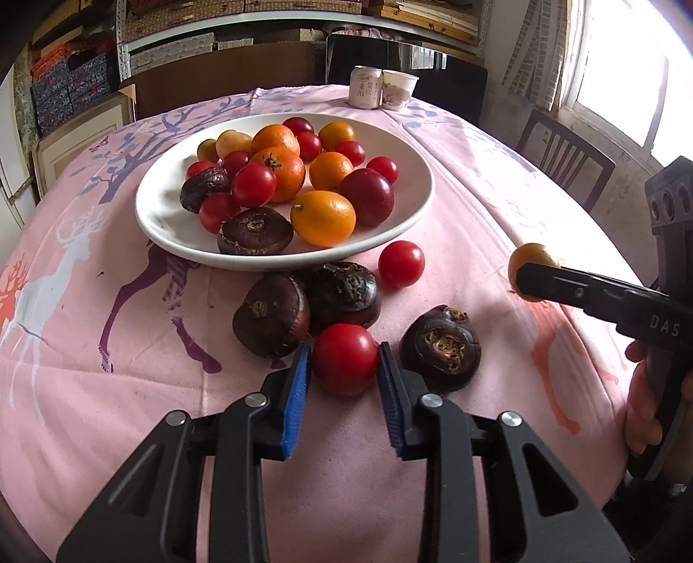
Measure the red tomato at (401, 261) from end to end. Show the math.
Physical size ≈ 2.9 cm
Opposite edges: (401, 240), (401, 287)
Size in the image = 287 − 240 = 47 px
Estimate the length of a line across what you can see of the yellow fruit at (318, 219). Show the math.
Physical size ≈ 3.9 cm
Opposite edges: (290, 219), (355, 219)
Size in the image = 355 − 290 = 65 px
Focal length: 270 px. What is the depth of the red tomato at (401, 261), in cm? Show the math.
Distance = focal length × physical size / size in the image = 270 × 2.9 / 47 = 16.7 cm
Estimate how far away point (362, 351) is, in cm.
10.9
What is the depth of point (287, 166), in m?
0.177
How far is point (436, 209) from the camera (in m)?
0.232
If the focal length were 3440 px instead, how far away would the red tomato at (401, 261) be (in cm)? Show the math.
Distance = focal length × physical size / size in the image = 3440 × 2.9 / 47 = 212.3 cm
